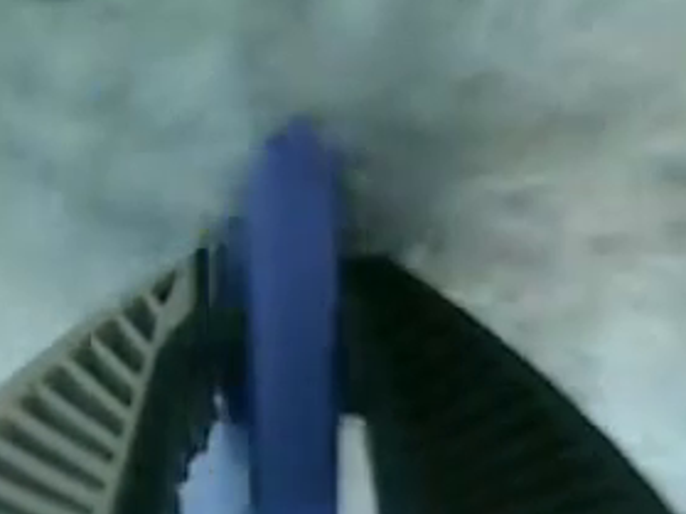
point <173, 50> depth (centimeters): 12
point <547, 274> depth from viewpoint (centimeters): 14
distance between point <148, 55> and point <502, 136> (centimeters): 4
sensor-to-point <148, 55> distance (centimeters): 12
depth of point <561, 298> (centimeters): 14
